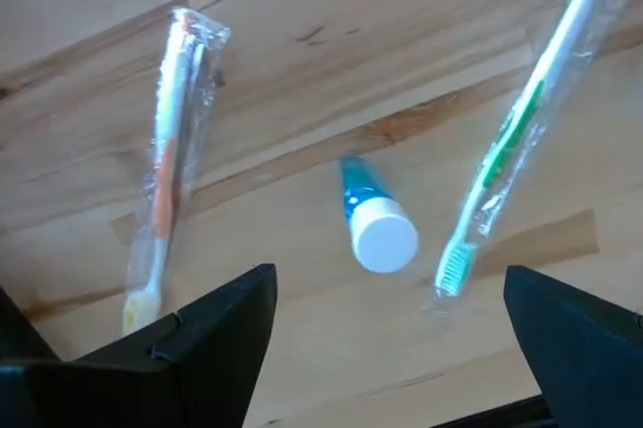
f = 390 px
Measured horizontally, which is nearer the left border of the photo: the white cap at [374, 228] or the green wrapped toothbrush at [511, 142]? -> The white cap.
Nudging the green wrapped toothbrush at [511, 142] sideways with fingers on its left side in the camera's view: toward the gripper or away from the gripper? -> Away from the gripper.
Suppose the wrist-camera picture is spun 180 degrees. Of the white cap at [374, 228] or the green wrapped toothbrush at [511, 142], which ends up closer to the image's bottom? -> The green wrapped toothbrush.
